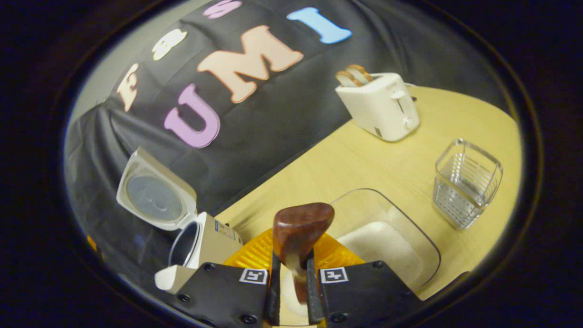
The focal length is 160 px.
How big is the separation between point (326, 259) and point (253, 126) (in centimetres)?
62.6

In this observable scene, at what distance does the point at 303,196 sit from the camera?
420 millimetres

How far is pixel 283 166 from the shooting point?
725mm

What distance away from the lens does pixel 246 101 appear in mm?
570

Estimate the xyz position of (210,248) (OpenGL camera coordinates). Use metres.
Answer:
(-0.159, -0.185, -0.226)

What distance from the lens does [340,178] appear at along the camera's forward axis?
1.258 feet

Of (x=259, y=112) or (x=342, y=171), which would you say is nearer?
(x=342, y=171)

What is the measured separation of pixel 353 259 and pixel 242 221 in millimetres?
503

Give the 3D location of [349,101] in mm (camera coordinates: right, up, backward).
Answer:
(168, 206, -388)

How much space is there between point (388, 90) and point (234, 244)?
1.727 ft

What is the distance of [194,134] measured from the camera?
1.973 ft

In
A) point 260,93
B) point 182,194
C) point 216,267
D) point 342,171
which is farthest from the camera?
point 260,93

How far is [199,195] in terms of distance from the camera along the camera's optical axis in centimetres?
68.0

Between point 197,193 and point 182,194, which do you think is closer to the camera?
point 182,194

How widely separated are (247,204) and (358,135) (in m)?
0.506

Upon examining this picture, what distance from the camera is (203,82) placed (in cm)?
49.6

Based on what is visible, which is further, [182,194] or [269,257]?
[182,194]

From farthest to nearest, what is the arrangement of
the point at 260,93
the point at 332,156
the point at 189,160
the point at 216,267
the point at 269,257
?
1. the point at 189,160
2. the point at 260,93
3. the point at 332,156
4. the point at 269,257
5. the point at 216,267

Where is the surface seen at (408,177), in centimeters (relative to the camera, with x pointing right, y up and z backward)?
(24.2, -3.1, -25.0)

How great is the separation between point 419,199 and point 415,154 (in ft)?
0.435

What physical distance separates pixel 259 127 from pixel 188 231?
0.518 metres

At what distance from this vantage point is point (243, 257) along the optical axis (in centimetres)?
8.4

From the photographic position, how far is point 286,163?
2.356 feet
